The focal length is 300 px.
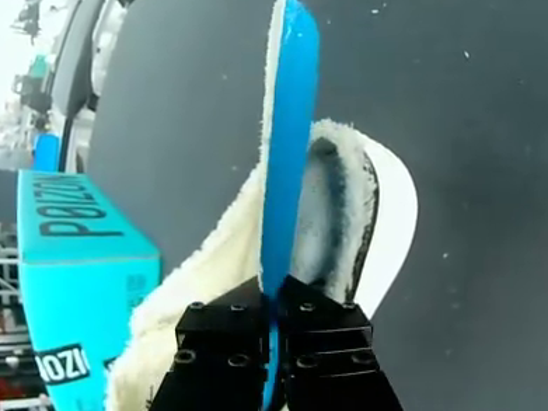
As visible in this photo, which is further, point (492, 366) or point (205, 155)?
point (205, 155)

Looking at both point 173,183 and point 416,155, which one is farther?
point 173,183

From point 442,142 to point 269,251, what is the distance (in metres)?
0.103

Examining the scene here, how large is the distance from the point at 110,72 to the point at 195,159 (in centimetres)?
40.2

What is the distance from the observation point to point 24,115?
3.160 m

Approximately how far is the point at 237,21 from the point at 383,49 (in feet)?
0.491

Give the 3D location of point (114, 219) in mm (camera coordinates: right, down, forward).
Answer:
(-210, 23, 351)

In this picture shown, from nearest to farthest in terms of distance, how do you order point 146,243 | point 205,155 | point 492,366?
point 492,366 → point 205,155 → point 146,243

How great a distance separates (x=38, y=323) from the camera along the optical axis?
0.662 ft

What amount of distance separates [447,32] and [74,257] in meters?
0.335

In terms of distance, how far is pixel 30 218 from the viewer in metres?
0.261

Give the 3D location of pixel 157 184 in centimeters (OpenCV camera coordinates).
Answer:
(-13.0, -2.1, 31.2)

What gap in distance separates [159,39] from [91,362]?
419mm

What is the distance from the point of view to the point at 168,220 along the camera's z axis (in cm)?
29.4

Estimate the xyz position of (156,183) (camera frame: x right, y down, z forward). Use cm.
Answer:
(-13.2, -2.3, 31.4)

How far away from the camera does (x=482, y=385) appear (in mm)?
109

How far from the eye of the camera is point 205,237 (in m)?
0.252

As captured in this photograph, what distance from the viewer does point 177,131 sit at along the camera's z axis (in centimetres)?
28.7

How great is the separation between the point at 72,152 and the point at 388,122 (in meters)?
1.288

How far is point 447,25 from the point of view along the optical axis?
4.72 inches

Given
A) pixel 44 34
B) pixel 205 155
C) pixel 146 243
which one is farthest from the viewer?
pixel 44 34

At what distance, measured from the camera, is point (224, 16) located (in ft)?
0.796

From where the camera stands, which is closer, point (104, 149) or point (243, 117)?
point (243, 117)
